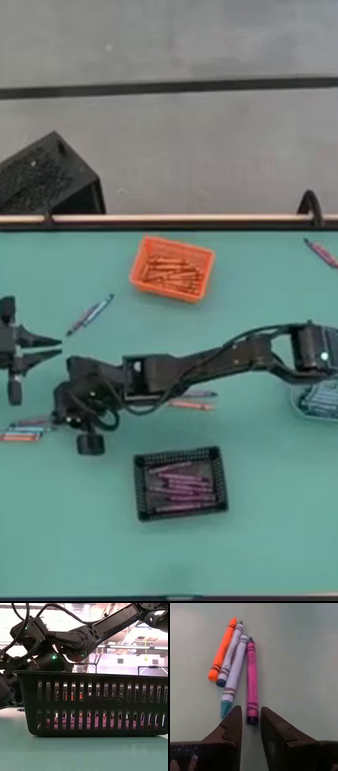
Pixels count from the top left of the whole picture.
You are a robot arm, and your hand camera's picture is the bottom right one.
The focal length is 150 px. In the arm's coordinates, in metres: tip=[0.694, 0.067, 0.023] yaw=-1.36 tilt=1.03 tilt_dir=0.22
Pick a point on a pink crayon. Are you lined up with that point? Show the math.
Pink crayon: pixel (250, 680)
Going straight down, the gripper lands at: (252, 714)
Error right in the image ≈ 0.000 m
Error up in the image ≈ 0.023 m
Image right, in the arm's axes = (cos(yaw), sin(yaw)) = (cos(-1.36), sin(-1.36)) = (0.209, -0.978)
Image up, in the arm's axes = (-sin(yaw), cos(yaw)) = (0.978, 0.209)
Move = error right * image right + error up * image up = 0.000 * (0.209, -0.978) + 0.023 * (0.978, 0.209) = (0.022, 0.005) m
Goal = tip + move = (0.694, 0.067) + (0.022, 0.005) = (0.716, 0.072) m
Distance to move = sqrt(0.022^2 + 0.005^2) = 0.023 m
Lined up (within 0.02 m)? 0.023 >= 0.02, so no
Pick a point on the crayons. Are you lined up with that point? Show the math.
Crayons: pixel (235, 668)
Going straight down, the gripper lands at: (252, 714)
Error right in the image ≈ -0.012 m
Error up in the image ≈ 0.033 m
Image right, in the arm's axes = (cos(yaw), sin(yaw)) = (cos(-1.36), sin(-1.36)) = (0.209, -0.978)
Image up, in the arm's axes = (-sin(yaw), cos(yaw)) = (0.978, 0.209)
Move = error right * image right + error up * image up = -0.012 * (0.209, -0.978) + 0.033 * (0.978, 0.209) = (0.030, 0.019) m
Goal = tip + move = (0.694, 0.067) + (0.030, 0.019) = (0.724, 0.086) m
Distance to move = sqrt(0.030^2 + 0.019^2) = 0.036 m
Lined up (within 0.02 m)? 0.036 >= 0.02, so no
